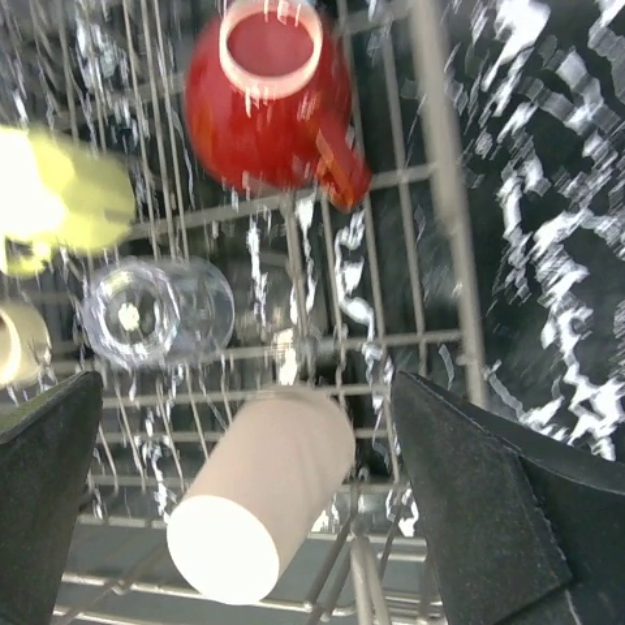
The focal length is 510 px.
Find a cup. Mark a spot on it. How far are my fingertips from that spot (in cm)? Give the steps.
Where the fingertips would meet: at (245, 384), depth ≈ 14.9 cm
Cup: at (279, 465), depth ≈ 27.1 cm
Forward = object depth − fingertip depth = 27.1 − 14.9 = 12.2 cm
Right of the fingertips ≈ 1.7 cm
Down from the fingertips ≈ 5.9 cm
Total distance = √(forward² + right² + down²) = √(12.2² + 1.7² + 5.9²) = 13.7 cm
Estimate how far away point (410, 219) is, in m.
0.362
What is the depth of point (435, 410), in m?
0.114
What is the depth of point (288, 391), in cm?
34.2
